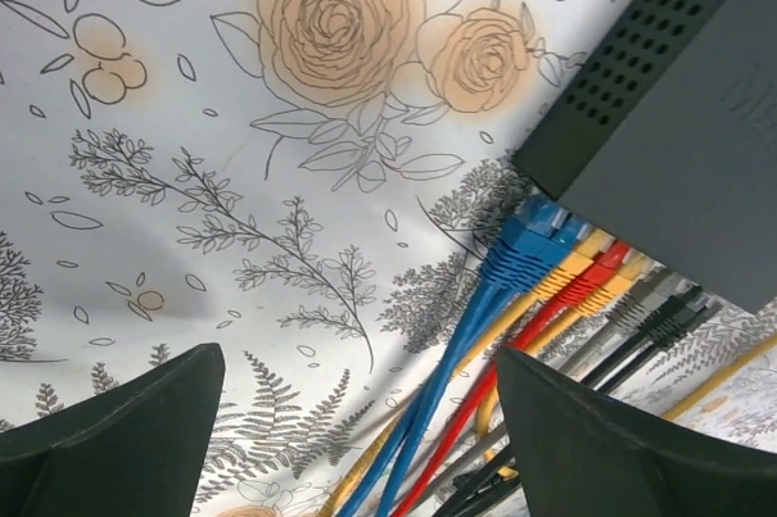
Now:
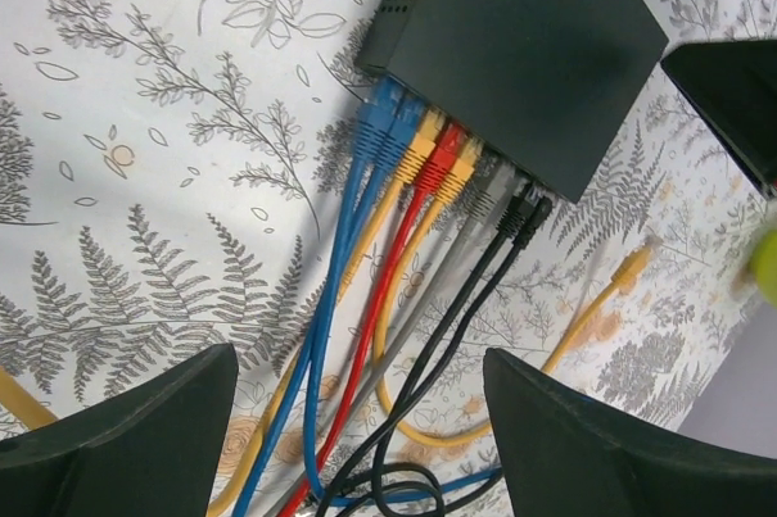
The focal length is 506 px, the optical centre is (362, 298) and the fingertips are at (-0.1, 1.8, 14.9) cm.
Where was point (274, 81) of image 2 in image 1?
[352, 226]
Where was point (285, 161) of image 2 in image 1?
[348, 303]
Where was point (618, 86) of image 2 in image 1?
out of view
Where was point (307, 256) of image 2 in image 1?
[353, 386]
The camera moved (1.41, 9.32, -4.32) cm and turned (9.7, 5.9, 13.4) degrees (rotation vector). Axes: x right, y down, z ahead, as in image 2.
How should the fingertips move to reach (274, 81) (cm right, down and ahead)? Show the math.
Same point in image 1: (352, 226)
Lens distortion: small
Without the rotation = (352, 226) rotated by (-9.7, -5.9, -13.4) degrees = (294, 322)
Disparity in y = 322 - 81 = 241 px
Pixels from centre = 322 - 298 = 24 px
Depth = (focal length × move down - pixels from centre × move ahead) / disparity = (506 × 9.32 - 24 × (-4.32)) / 241 = (4715.92 - (-103.68)) / 241 = 4819.6 / 241 = 20.0 cm
Right of the camera = (x - centre x) × depth / focal length = (274 - 362) × 20.0 / 506 = -3.5 cm
Down from the camera = (y - centre y) × depth / focal length = (81 - 298) × 20.0 / 506 = -8.6 cm
From the fingertips = (right, down, depth) - fingertips = (-3.5, -8.6, 20.0) - (-0.1, 1.8, 14.9) = (-3.4, -10.4, 5.1) cm
Between the fingers? no
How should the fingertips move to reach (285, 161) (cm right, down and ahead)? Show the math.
Same point in image 1: (348, 303)
Lens distortion: small
Without the rotation = (348, 303) rotated by (-9.7, -5.9, -13.4) degrees = (307, 399)
Disparity in y = 399 - 161 = 238 px
Pixels from centre = 399 - 298 = 101 px
Depth = (focal length × move down - pixels from centre × move ahead) / disparity = (506 × 9.32 - 101 × (-4.32)) / 238 = (4715.92 - (-436.32)) / 238 = 5152.24 / 238 = 21.6 cm
Right of the camera = (x - centre x) × depth / focal length = (285 - 362) × 21.6 / 506 = -3.3 cm
Down from the camera = (y - centre y) × depth / focal length = (161 - 298) × 21.6 / 506 = -5.8 cm
From the fingertips = (right, down, depth) - fingertips = (-3.3, -5.8, 21.6) - (-0.1, 1.8, 14.9) = (-3.2, -7.6, 6.7) cm
Between the fingers? no
